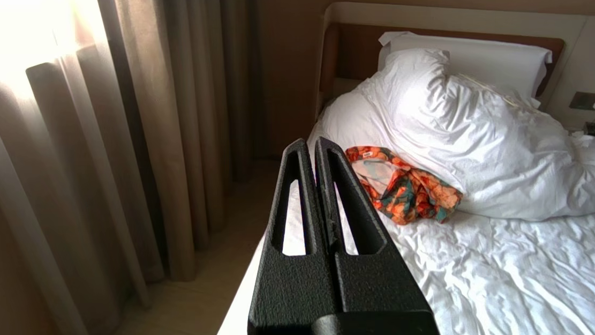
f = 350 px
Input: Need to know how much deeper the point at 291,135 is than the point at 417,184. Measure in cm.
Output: 116.4 centimeters
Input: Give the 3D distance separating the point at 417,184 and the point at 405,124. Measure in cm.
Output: 25.2 centimeters
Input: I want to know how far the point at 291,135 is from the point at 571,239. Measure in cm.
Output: 158.7 centimeters
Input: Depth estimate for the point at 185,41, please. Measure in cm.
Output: 108.6 centimeters
